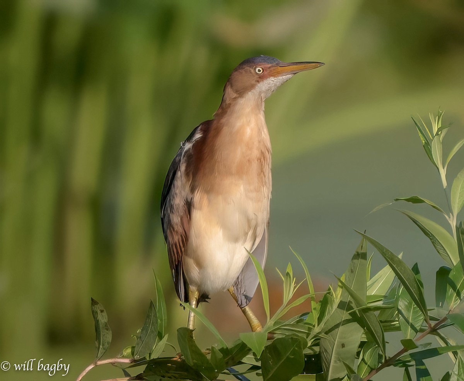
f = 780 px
Find the depth of the bird.
23.4 inches
What width must the gripper clear to close on the bird?
3.2 inches
